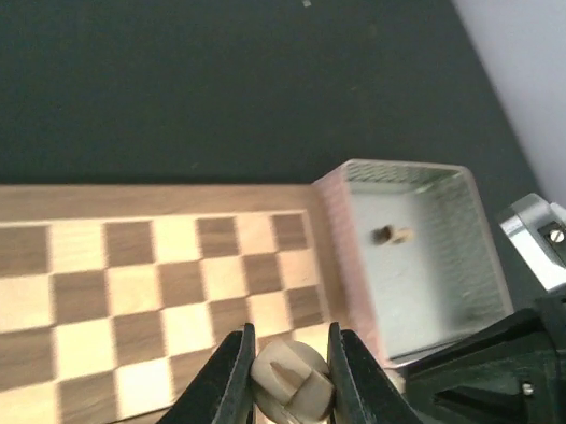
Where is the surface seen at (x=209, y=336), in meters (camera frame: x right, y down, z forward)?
(-0.049, 0.082, 0.280)

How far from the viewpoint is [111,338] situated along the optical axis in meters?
0.252

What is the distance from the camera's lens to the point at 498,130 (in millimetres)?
585

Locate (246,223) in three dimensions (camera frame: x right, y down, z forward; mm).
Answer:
(-27, 8, 320)

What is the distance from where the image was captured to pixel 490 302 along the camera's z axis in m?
0.416

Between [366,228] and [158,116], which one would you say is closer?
[158,116]

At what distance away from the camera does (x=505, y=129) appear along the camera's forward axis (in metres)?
0.594

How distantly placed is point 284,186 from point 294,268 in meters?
0.068

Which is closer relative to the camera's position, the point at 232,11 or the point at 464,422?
the point at 464,422

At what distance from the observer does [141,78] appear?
1.120 ft

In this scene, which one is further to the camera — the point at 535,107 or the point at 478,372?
the point at 535,107

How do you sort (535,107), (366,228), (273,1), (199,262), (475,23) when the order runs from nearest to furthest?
(199,262) < (366,228) < (273,1) < (535,107) < (475,23)

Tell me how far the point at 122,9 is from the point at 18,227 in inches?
8.24

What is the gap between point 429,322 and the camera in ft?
1.338

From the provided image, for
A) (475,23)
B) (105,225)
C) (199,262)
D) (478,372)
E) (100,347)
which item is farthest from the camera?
(475,23)

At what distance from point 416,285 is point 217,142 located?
0.771 ft

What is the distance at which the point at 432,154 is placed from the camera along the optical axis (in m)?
0.495

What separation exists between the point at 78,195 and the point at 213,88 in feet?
0.521

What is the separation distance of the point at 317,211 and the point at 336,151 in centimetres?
9.2

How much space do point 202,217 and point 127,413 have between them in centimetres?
13.1

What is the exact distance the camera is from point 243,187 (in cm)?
32.8

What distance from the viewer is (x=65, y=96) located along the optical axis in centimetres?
30.7

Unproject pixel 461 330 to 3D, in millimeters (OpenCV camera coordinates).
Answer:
(181, 121, 424)
